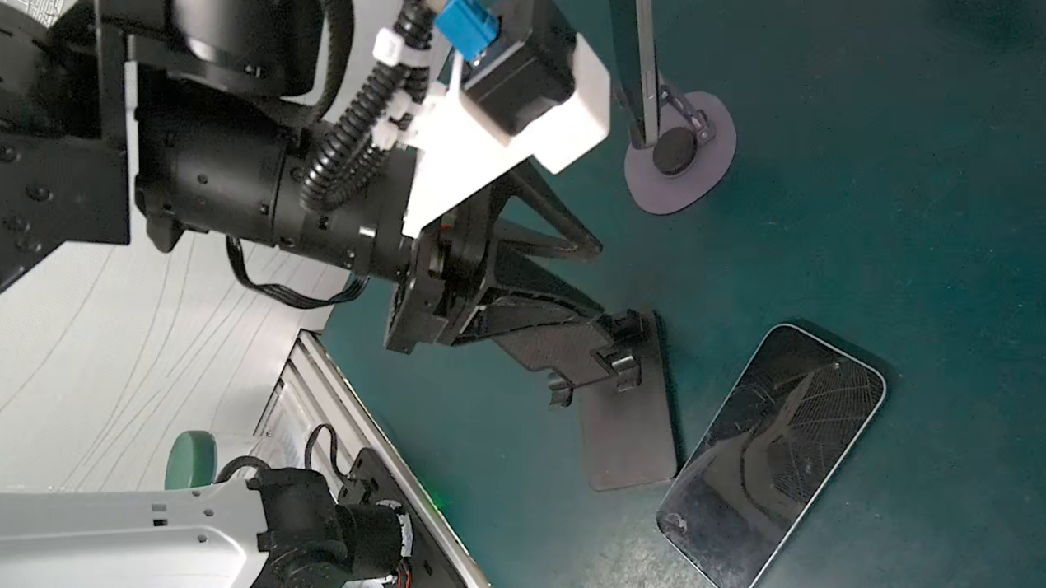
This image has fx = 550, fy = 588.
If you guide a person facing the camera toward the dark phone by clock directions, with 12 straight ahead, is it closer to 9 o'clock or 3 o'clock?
9 o'clock
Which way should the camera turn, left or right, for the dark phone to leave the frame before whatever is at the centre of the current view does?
left
